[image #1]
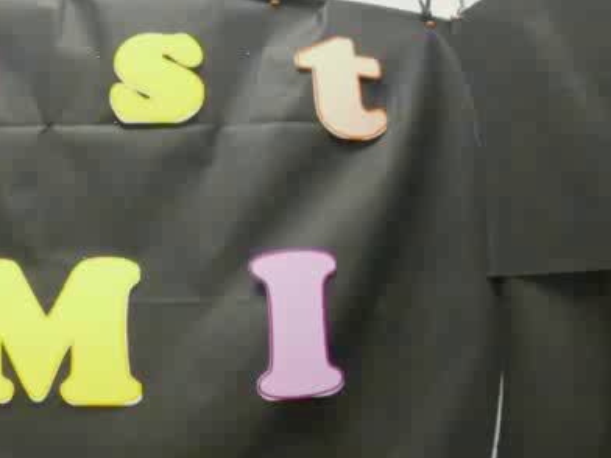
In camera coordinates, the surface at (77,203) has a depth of 88.3 centimeters.
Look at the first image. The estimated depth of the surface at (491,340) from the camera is 98.4 centimeters.
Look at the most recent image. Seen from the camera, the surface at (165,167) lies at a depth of 93.4 centimeters.
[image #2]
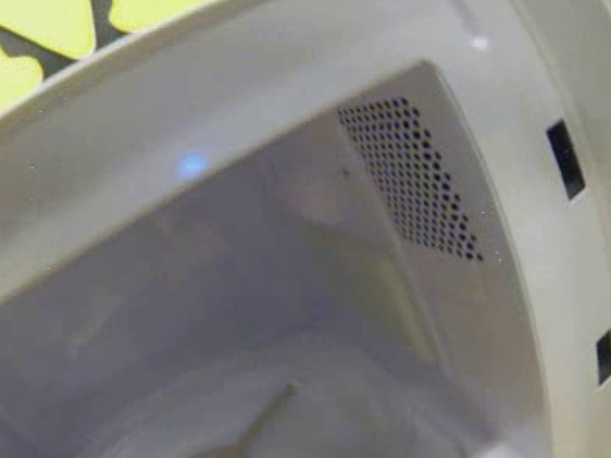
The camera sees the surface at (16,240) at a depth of 8.3 centimeters.
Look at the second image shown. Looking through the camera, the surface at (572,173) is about 12.8 centimeters away.
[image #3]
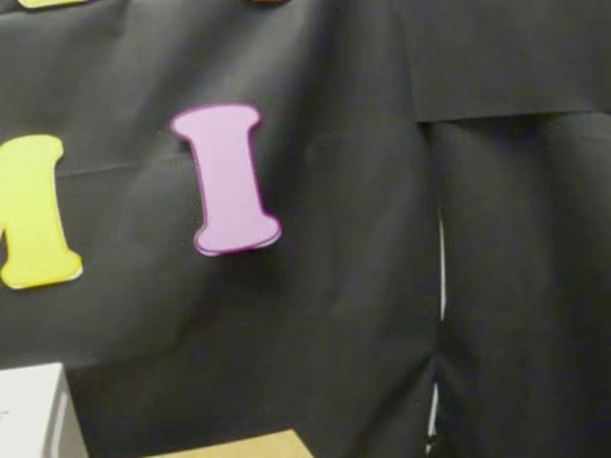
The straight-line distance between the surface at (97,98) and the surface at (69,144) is 11.3 centimeters.
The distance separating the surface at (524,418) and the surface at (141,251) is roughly 83.1 centimeters.
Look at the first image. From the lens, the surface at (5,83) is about 86.5 centimeters away.
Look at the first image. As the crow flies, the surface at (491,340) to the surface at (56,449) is 90.7 centimeters.
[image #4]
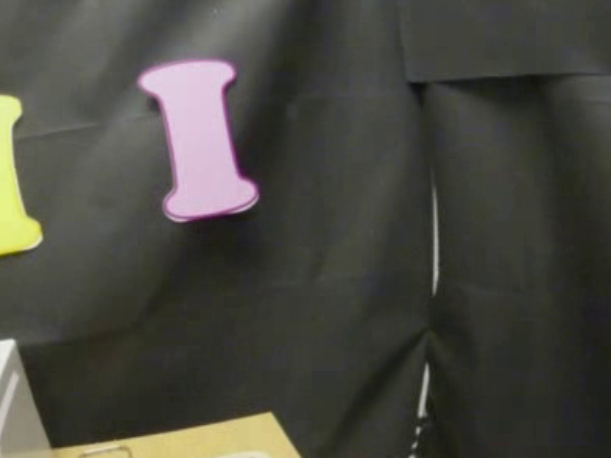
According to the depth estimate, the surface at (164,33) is 80.0 centimeters from the camera.
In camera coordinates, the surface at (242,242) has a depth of 88.7 centimeters.
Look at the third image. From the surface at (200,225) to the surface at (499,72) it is 64.6 centimeters.
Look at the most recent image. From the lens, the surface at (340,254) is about 94.7 centimeters away.
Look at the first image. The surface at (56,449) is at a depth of 75.0 centimeters.
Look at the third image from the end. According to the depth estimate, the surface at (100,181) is 8.8 centimeters from the camera.
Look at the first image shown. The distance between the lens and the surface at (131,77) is 96.3 centimeters.
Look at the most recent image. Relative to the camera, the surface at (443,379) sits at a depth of 100.2 centimeters.
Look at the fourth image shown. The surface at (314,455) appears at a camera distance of 100.1 centimeters.
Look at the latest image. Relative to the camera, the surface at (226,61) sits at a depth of 82.7 centimeters.
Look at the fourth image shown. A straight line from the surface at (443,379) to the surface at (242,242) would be 54.3 centimeters long.
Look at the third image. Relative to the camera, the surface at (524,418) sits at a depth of 85.3 centimeters.
